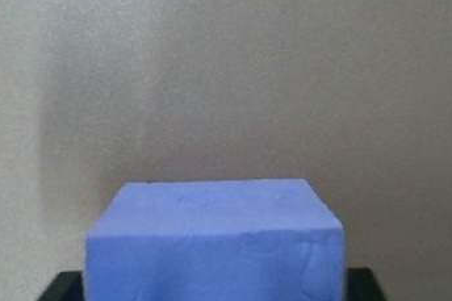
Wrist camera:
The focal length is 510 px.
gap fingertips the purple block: 0.05 m
